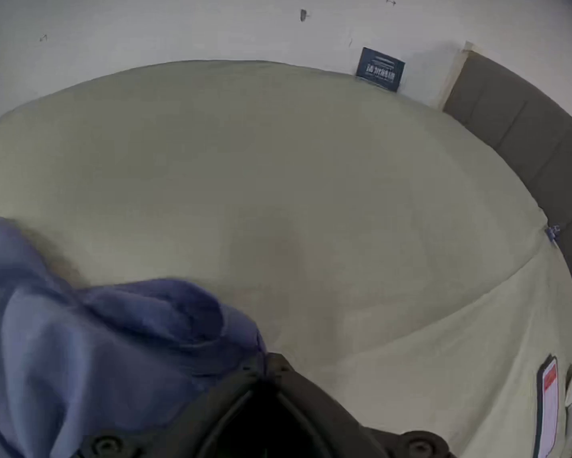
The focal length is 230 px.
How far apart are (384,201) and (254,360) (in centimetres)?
19.2

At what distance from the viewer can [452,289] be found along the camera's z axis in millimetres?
168

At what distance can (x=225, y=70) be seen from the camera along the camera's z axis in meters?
0.463

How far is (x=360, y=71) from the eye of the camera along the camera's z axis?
0.666 m

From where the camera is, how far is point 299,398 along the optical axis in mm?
63

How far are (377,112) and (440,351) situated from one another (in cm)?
43.1

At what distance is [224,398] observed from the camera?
6.1 cm

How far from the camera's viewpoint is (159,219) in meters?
0.161

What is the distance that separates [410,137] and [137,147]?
1.363 ft

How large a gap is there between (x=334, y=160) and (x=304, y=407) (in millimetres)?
236

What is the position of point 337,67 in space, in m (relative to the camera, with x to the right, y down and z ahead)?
(0.184, -0.561, 0.659)

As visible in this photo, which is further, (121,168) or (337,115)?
(337,115)

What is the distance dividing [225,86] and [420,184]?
36.7 cm

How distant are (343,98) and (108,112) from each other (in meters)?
0.441

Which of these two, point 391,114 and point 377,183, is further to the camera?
point 391,114

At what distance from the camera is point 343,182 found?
22.3cm

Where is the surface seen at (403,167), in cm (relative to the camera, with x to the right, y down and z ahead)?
(15.6, -8.5, 27.2)

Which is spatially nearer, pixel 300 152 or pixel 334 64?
pixel 300 152

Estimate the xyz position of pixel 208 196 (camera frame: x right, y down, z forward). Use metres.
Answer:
(-0.065, -0.028, 0.182)

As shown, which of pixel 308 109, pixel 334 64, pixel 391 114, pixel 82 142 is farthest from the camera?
pixel 334 64

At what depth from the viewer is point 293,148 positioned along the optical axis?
0.809ft

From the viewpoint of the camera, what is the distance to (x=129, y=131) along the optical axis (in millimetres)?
235

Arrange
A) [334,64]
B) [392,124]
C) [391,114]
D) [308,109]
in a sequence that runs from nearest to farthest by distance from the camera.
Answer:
[308,109]
[392,124]
[391,114]
[334,64]
